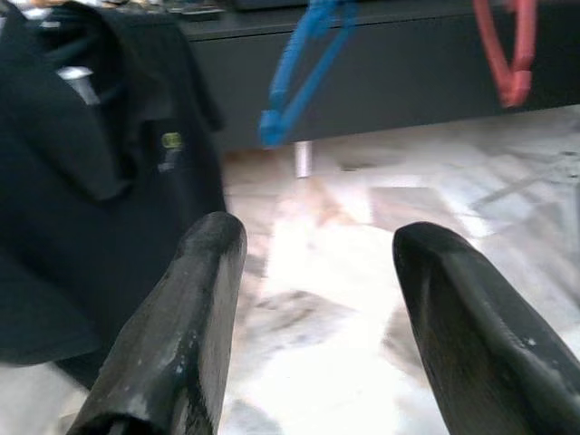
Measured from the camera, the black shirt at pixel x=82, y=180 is 35.9cm away.
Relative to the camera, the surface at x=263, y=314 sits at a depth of 93.7cm.
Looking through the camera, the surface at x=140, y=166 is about 44.6cm away.
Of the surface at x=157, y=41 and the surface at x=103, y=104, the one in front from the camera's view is the surface at x=103, y=104.
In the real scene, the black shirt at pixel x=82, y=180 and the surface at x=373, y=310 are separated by 75.9cm, point to point.
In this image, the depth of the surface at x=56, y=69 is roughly 31.2cm.
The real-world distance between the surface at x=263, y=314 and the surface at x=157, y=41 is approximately 68.5cm.
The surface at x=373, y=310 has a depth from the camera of 93.7cm.
